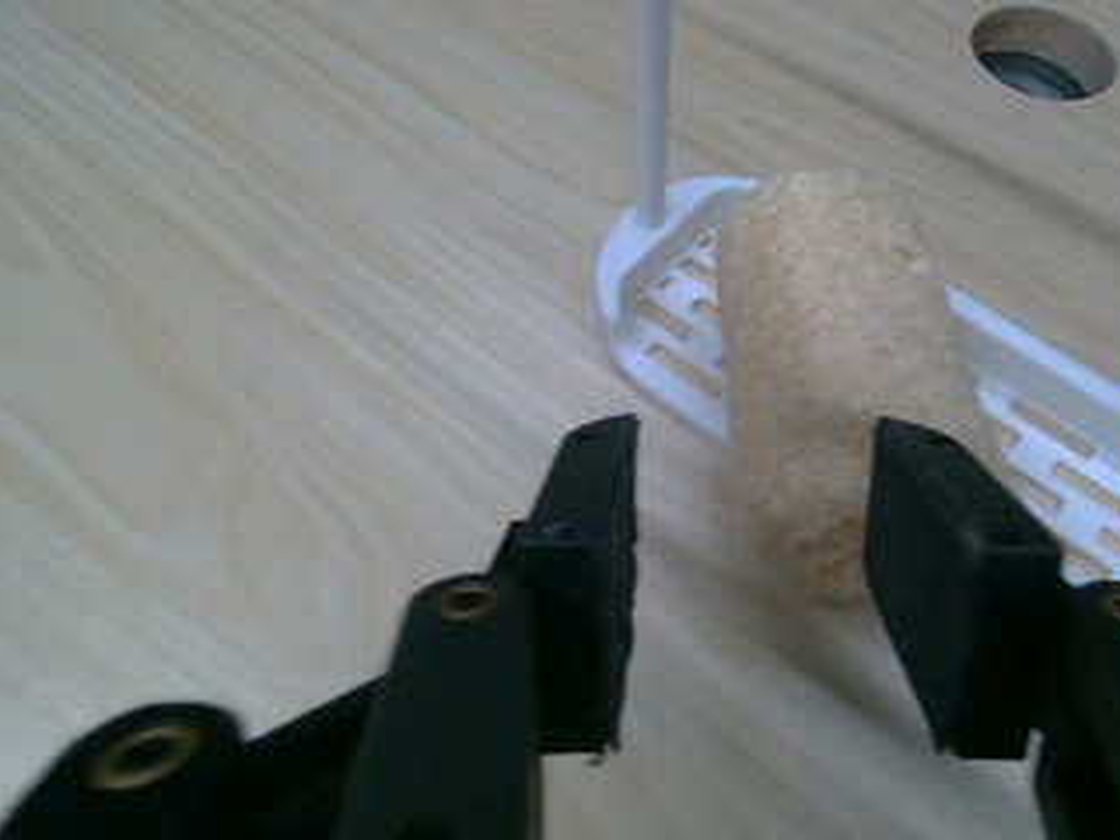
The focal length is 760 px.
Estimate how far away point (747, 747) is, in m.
0.152
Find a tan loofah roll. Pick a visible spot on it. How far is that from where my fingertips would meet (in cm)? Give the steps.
Where the fingertips would meet: at (737, 464), depth ≈ 11.2 cm
Tan loofah roll: at (834, 313), depth ≈ 14.5 cm
Forward = object depth - fingertip depth = 14.5 - 11.2 = 3.3 cm
Right of the fingertips ≈ 2.1 cm
Down from the fingertips ≈ -2.7 cm
Total distance = √(forward² + right² + down²) = √(3.3² + 2.1² + (-2.7)²) = 4.8 cm
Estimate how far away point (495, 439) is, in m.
0.182
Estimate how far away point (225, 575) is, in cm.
16.4
